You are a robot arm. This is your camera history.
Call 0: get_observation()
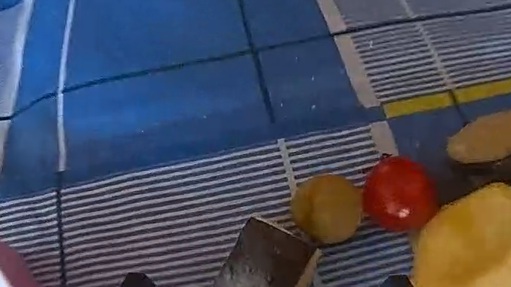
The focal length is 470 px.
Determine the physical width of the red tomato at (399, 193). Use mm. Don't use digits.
Twenty-seven millimetres.

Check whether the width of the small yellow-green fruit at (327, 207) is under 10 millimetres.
No.

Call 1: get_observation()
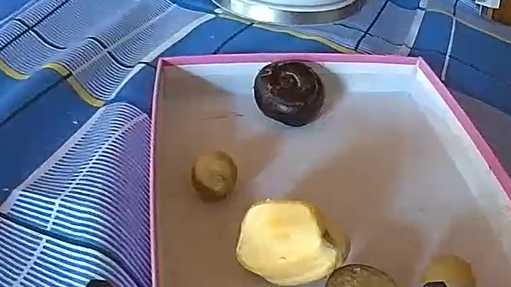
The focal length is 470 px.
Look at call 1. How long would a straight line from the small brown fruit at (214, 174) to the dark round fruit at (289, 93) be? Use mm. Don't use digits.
Eighty-two millimetres.

